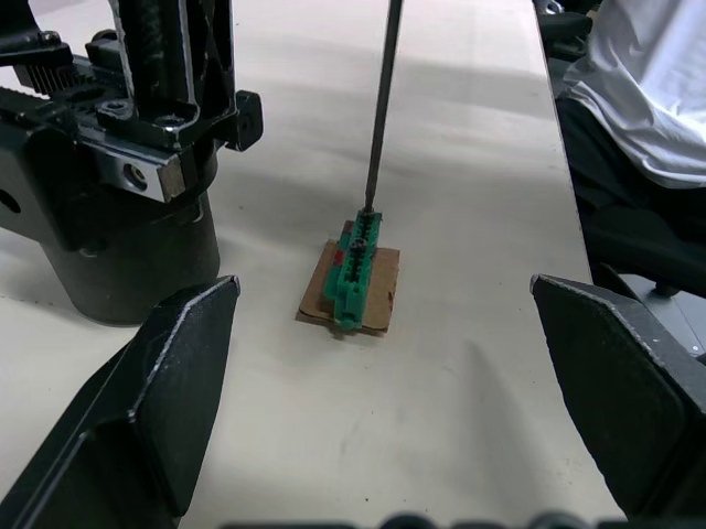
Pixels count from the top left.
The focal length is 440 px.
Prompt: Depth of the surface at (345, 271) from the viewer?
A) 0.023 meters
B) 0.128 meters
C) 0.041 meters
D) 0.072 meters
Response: B

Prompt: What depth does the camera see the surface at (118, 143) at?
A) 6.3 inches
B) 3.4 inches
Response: B

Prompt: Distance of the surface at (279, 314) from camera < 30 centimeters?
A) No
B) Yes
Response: B

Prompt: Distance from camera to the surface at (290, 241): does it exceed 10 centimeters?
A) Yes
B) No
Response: A

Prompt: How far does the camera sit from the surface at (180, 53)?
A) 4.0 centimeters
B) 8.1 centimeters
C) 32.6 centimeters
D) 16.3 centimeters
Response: B

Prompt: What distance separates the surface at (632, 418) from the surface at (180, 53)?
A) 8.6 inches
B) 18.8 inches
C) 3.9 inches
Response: C

